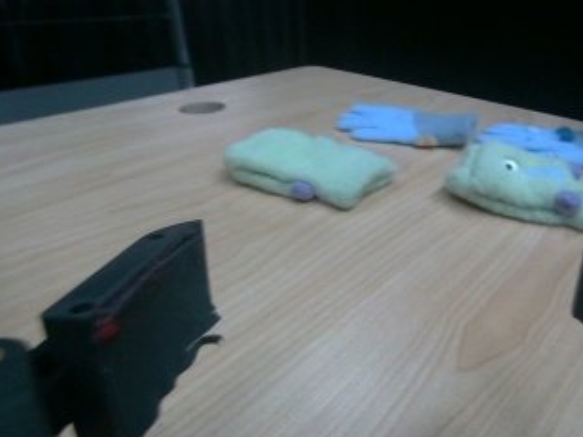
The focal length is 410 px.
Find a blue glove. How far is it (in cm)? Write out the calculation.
Pixel: (377, 123)
Opposite edges: (339, 120), (471, 132)
Size in the image = √((471 - 339)² + (132 - 120)²) = 133 px
True size ≈ 12.7 cm
Depth = focal length × true size / size in the image = 410 × 12.7 / 133 = 39.2 cm
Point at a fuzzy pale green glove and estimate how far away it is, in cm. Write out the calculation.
Pixel: (300, 165)
Opposite edges: (230, 149), (383, 185)
Size in the image = √((383 - 230)² + (185 - 149)²) = 157 px
True size ≈ 11.0 cm
Depth = focal length × true size / size in the image = 410 × 11.0 / 157 = 28.7 cm
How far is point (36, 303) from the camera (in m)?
0.187
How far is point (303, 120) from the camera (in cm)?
42.2
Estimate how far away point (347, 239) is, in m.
0.237
